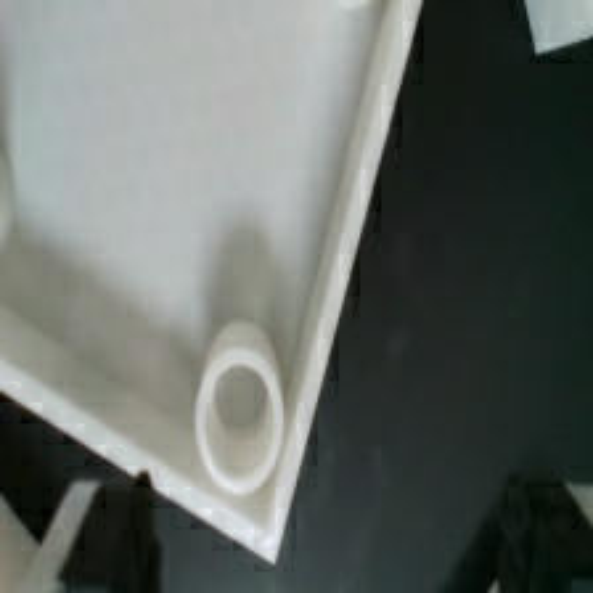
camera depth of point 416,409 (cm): 19.4
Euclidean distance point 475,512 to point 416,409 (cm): 4.3
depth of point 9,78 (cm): 16.1
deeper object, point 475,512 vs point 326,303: point 475,512
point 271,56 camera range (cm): 16.9
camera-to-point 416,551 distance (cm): 20.2
